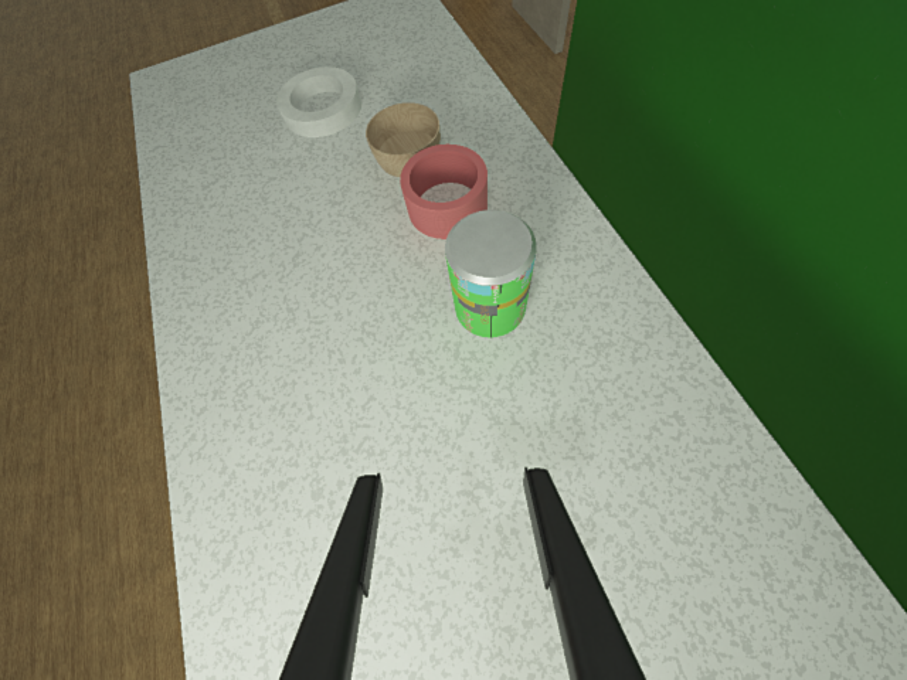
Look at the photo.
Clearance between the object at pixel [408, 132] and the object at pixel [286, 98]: 6.4cm
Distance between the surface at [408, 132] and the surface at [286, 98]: 18.3cm
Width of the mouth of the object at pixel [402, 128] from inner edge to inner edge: 8.9cm
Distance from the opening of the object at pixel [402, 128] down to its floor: 3.6cm
